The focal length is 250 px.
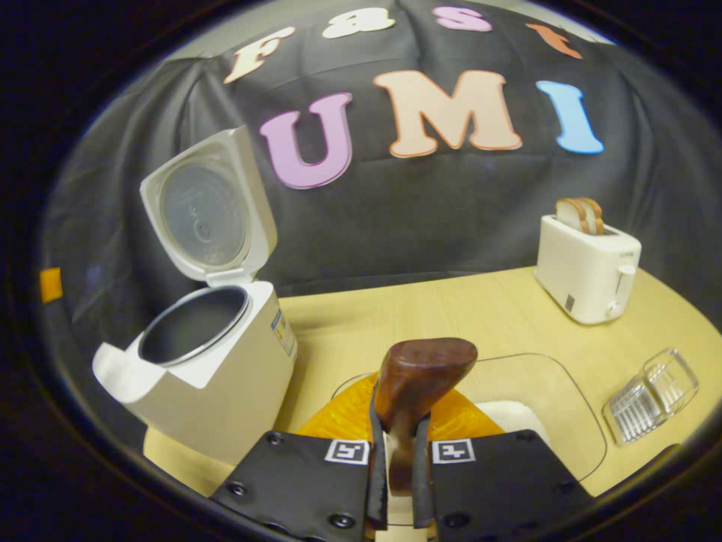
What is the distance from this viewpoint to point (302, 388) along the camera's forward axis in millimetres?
307

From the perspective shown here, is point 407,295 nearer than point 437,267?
Yes

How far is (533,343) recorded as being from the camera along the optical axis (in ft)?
0.910

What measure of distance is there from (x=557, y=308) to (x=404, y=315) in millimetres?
299

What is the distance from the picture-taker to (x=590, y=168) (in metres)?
0.373

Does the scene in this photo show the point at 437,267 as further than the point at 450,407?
Yes

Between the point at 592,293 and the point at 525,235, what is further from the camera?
the point at 525,235

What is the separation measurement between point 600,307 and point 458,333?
0.251m

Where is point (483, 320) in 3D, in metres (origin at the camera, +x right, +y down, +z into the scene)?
(0.208, 0.097, 0.367)

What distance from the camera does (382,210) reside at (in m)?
0.585

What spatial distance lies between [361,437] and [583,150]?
2.641 feet

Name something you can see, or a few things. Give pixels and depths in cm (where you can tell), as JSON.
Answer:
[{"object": "table", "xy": [446, 309], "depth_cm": 42.7}, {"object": "toaster", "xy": [586, 267], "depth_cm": 24.2}, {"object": "clear chopstick holder", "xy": [650, 399]}, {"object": "wooden spoon", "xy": [420, 376], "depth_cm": 6.6}]

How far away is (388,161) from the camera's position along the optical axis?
0.525m

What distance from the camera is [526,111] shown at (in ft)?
1.262

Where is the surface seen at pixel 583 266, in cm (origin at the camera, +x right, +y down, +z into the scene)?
(33.3, -1.0, 24.7)

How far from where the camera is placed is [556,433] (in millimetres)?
132

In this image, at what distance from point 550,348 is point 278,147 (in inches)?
30.69

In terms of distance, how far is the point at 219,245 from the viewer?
1.039 feet
